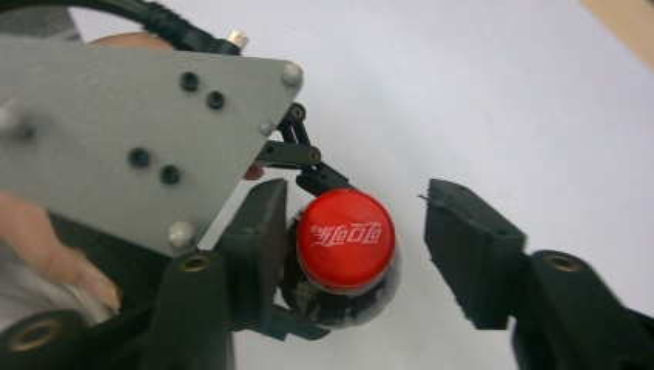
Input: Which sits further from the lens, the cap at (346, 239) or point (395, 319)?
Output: Point (395, 319).
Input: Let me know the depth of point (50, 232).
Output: Around 8.5 cm.
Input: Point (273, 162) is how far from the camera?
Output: Around 15.9 cm.
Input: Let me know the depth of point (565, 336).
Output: Around 6.4 cm.
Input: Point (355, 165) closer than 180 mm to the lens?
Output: No.
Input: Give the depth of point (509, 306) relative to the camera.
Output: Around 9.3 cm.
